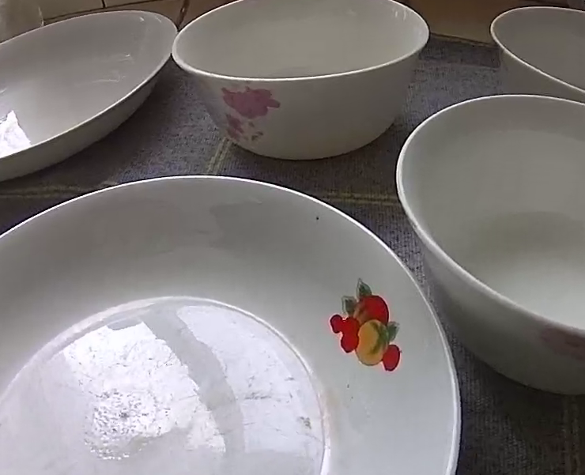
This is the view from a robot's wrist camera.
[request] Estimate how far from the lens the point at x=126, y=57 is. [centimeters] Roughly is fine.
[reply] 36
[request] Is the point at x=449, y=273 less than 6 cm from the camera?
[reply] no
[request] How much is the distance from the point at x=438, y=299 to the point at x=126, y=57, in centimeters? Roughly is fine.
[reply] 28
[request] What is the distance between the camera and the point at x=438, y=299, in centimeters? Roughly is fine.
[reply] 16
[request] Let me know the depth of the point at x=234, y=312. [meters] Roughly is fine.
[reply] 0.20
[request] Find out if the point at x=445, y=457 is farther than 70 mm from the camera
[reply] yes
